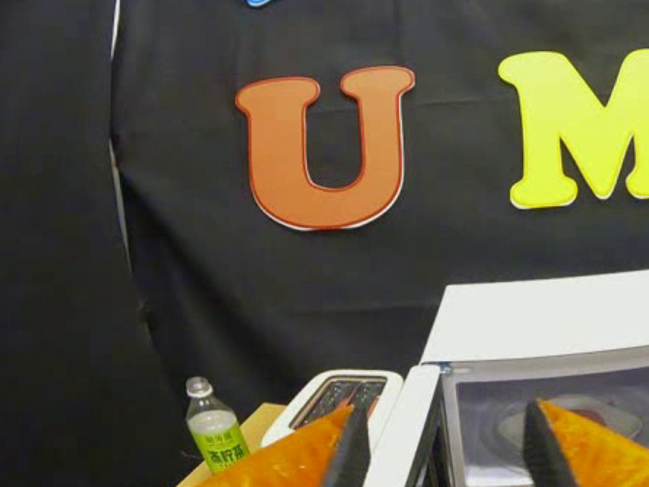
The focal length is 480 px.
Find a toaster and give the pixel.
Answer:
(331,399)

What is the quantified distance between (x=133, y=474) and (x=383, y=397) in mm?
640

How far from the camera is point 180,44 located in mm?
758

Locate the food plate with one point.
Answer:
(583, 418)

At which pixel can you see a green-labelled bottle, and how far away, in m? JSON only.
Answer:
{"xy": [209, 424], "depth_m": 0.480}

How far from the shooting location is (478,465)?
1.547 feet

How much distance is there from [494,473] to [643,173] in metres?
0.57

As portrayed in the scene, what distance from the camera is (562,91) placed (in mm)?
633

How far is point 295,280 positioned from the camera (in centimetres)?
77.5

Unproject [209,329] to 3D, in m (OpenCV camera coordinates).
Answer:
(-0.220, 0.180, 0.841)

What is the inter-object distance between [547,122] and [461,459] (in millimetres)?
573

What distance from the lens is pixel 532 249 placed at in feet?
2.26

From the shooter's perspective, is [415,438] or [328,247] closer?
[415,438]

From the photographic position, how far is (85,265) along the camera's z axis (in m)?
0.75

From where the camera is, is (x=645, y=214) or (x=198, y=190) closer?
(x=645, y=214)

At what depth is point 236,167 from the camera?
773 mm

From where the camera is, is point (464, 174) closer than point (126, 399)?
Yes

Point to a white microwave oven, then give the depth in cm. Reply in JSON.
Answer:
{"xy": [616, 363], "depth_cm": 33.8}

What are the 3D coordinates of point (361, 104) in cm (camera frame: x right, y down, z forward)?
(5.2, -25.2, 72.1)

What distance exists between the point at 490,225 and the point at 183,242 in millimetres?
519

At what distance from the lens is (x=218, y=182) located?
2.553 feet
